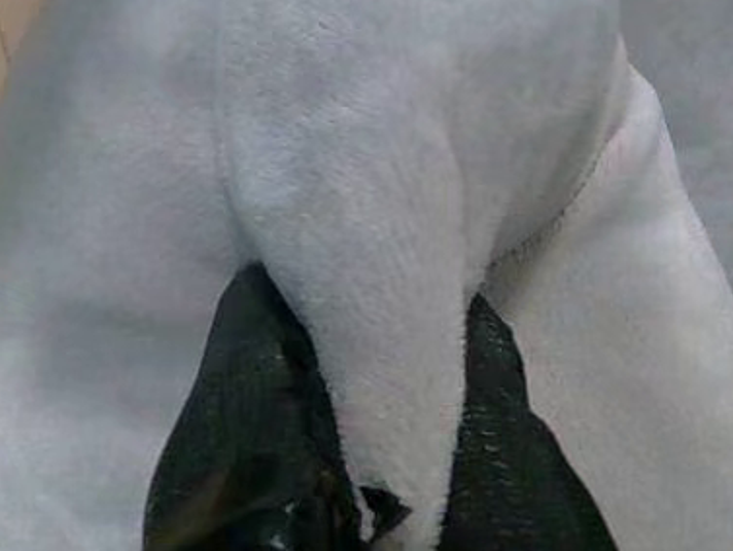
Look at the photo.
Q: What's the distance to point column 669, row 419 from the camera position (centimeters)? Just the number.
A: 10.6
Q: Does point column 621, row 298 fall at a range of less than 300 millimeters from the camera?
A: Yes
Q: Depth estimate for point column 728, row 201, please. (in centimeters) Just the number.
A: 39.5
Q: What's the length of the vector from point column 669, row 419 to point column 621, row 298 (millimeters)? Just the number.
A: 16
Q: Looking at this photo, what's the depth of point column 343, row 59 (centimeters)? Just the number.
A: 6.5
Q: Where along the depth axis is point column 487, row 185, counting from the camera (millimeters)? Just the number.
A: 79
